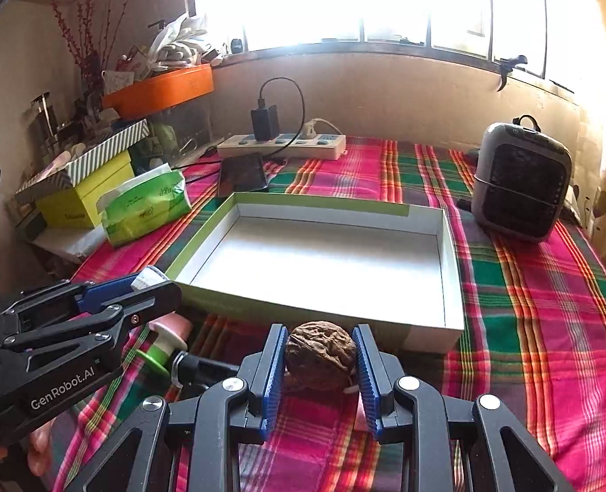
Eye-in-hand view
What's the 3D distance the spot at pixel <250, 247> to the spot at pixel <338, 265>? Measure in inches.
3.8in.
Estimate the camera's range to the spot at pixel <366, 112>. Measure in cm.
53.4cm.
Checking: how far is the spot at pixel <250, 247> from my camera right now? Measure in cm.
28.5cm.
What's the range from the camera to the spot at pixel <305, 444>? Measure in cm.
13.6cm.
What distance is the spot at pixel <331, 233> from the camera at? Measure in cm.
28.9cm.
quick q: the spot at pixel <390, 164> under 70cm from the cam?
Yes.
